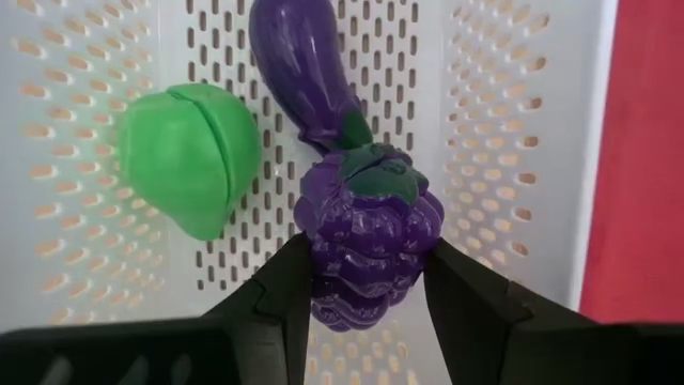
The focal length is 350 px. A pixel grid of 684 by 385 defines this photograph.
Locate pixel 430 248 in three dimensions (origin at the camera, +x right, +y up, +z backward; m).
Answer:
(0.023, -0.014, -0.095)

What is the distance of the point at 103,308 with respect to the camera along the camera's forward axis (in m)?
0.115

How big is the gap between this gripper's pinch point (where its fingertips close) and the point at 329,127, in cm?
4.9

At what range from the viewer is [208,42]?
140 mm

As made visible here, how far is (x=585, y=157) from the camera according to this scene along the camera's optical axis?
0.083 m

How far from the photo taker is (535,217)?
100 millimetres

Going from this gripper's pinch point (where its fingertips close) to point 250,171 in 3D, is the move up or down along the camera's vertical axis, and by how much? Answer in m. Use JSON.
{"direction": "up", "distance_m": 0.027}

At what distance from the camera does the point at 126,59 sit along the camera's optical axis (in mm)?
126

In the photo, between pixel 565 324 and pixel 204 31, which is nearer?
pixel 565 324

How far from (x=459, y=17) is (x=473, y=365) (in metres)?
0.121

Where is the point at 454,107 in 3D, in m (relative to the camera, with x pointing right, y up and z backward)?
(0.044, 0.035, -0.139)

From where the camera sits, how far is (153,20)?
0.136 m

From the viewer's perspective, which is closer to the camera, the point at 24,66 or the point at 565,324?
the point at 565,324

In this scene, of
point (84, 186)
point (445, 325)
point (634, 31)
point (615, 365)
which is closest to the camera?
point (615, 365)

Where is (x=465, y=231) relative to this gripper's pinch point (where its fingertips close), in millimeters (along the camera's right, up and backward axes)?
(38, 5, -28)

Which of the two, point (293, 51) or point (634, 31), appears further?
point (634, 31)

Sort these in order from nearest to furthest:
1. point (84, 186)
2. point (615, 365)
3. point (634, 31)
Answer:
1. point (615, 365)
2. point (84, 186)
3. point (634, 31)

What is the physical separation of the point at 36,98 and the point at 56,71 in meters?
0.011

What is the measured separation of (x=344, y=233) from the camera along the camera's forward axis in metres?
0.082

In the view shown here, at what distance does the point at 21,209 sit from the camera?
0.088m

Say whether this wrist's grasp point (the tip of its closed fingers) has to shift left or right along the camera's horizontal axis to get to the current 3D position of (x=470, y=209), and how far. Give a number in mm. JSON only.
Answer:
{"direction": "right", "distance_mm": 39}

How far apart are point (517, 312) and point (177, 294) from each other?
0.478ft

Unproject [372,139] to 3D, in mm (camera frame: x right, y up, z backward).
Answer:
(11, 22, -136)

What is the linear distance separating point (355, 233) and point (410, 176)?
0.079ft

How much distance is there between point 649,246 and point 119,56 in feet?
0.741

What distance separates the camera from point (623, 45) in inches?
5.34

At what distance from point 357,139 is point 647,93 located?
0.386 ft
